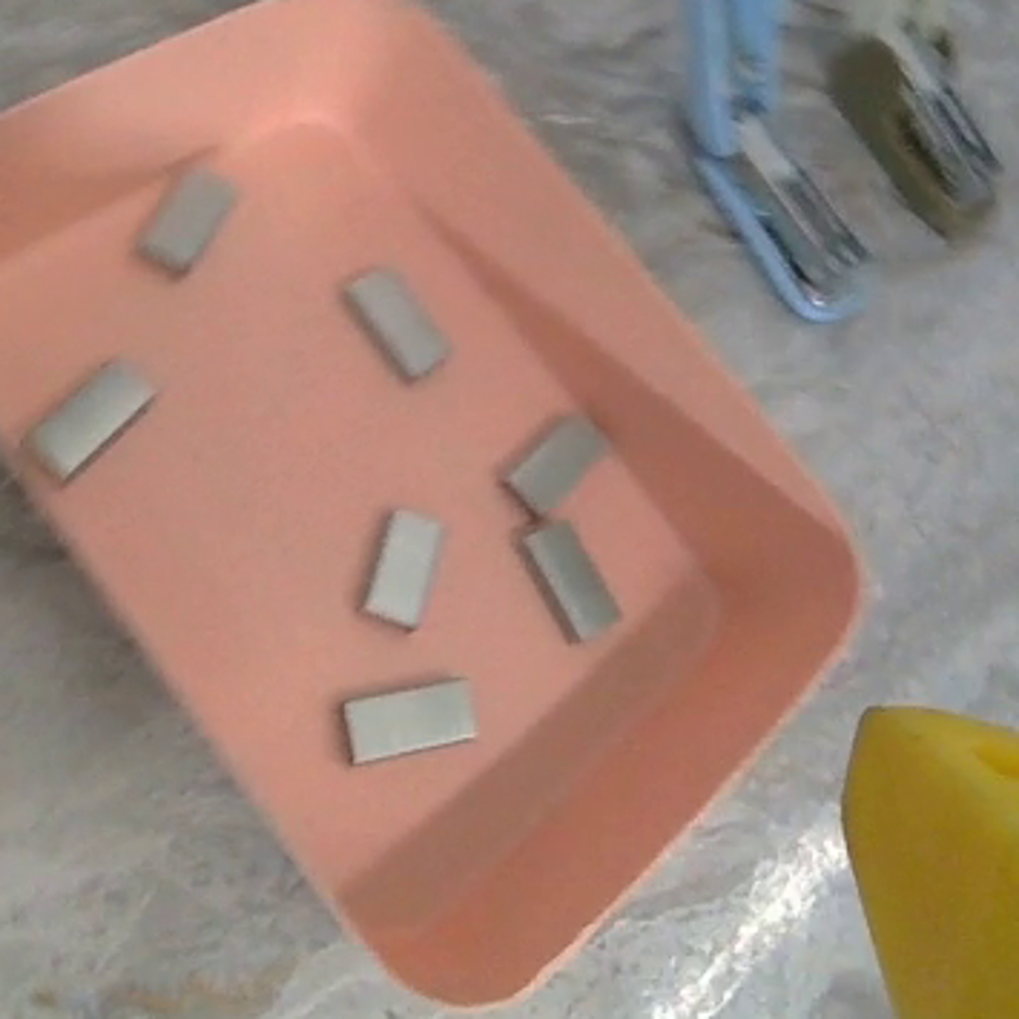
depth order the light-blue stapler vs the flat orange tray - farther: the light-blue stapler
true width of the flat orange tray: 18.3 cm
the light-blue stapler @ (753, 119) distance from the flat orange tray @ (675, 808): 19.1 cm
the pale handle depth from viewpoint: 33.4 cm
